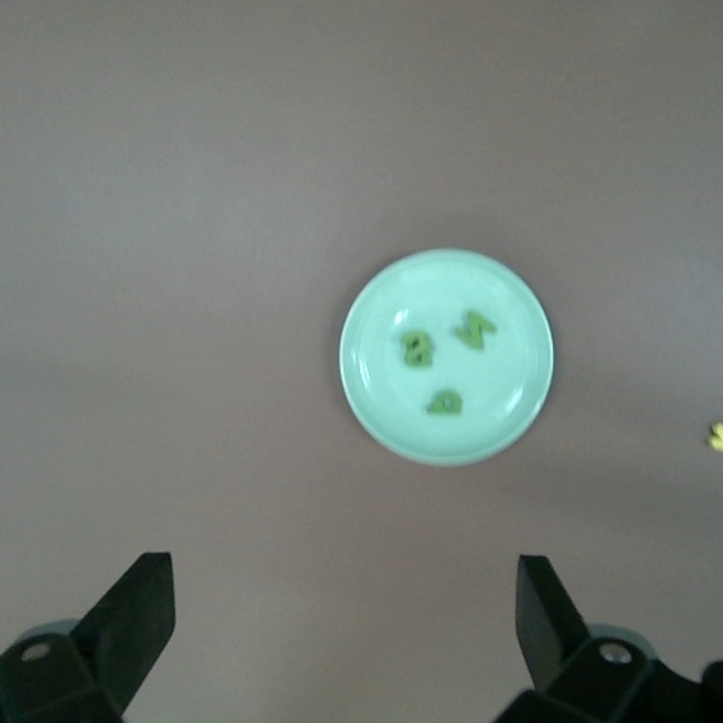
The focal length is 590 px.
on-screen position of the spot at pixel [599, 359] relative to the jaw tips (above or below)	above
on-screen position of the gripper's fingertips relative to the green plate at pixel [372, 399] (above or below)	below
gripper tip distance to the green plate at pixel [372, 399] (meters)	0.408
